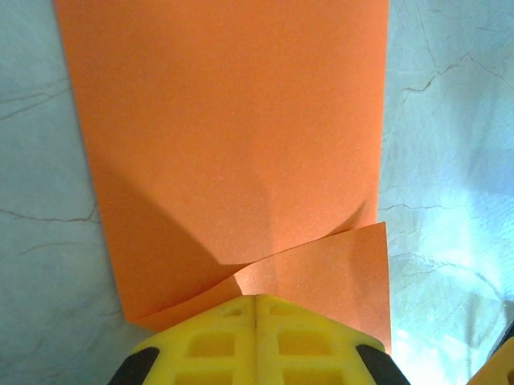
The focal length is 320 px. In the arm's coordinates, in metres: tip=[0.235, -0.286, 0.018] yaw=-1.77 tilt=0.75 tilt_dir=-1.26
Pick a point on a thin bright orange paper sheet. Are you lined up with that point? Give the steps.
Thin bright orange paper sheet: at (230, 112)
Going straight down, the gripper lands at: (250, 309)
Error right in the image ~ -0.007 m
Error up in the image ~ 0.057 m
Image right, in the arm's axes = (cos(yaw), sin(yaw)) = (cos(-1.77), sin(-1.77)) = (-0.198, -0.980)
Image up, in the arm's axes = (-sin(yaw), cos(yaw)) = (0.980, -0.198)
Move = error right * image right + error up * image up = -0.007 * (-0.198, -0.980) + 0.057 * (0.980, -0.198) = (0.057, -0.004) m
New position = tip + move = (0.235, -0.286) + (0.057, -0.004) = (0.292, -0.290) m
Distance to move = sqrt(0.057**2 + (-0.004)**2) = 0.057 m
Lined up (within 0.02 m)? 0.057 >= 0.02, so no
